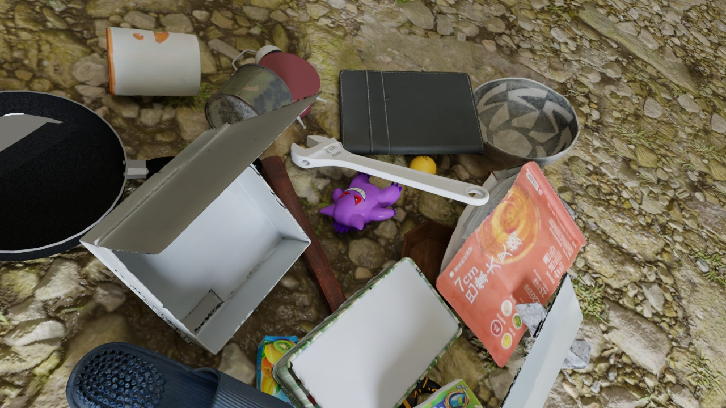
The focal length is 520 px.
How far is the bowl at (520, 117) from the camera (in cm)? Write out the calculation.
Opposite edges: (479, 123), (579, 123)
Physical size ≈ 16.2 cm
Size in the image = 579 - 479 = 100 px
Depth = focal length · physical size / size in the image = 520 · 16.2 / 100 = 84.2 cm
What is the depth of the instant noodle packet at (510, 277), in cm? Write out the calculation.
Opposite edges: (532, 162), (500, 365)
Physical size ≈ 26.9 cm
Size in the image = √((532 - 500)² + (365 - 162)²) = 206 px
Depth = focal length · physical size / size in the image = 520 · 26.9 / 206 = 67.9 cm
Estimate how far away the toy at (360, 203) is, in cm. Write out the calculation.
Opposite edges: (336, 232), (400, 186)
Physical size ≈ 10.4 cm
Size in the image = √((400 - 336)² + (232 - 186)²) = 79 px
Depth = focal length · physical size / size in the image = 520 · 10.4 / 79 = 68.5 cm
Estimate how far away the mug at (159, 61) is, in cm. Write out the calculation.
Opposite edges: (108, 61), (200, 61)
Physical size ≈ 11.8 cm
Size in the image = 200 - 108 = 92 px
Depth = focal length · physical size / size in the image = 520 · 11.8 / 92 = 66.7 cm
